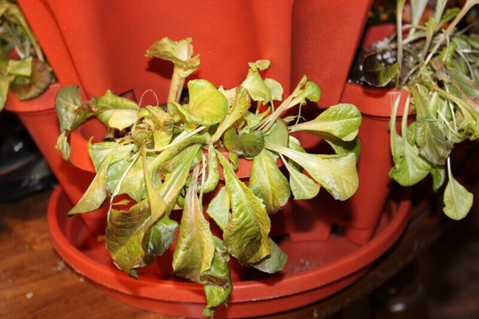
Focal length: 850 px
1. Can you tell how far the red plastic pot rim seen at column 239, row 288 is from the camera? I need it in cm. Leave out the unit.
67.5
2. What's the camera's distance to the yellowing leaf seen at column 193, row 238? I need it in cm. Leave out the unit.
60.3
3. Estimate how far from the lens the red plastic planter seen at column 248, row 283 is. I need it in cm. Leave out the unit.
67.9
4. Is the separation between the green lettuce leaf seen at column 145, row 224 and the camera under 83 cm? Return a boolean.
True
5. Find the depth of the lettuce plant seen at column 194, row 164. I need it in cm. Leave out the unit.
61.2
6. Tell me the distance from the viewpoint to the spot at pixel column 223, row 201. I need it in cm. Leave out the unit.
61.4
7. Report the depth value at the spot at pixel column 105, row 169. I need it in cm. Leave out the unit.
61.1
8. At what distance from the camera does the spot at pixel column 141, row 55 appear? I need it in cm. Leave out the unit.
69.3
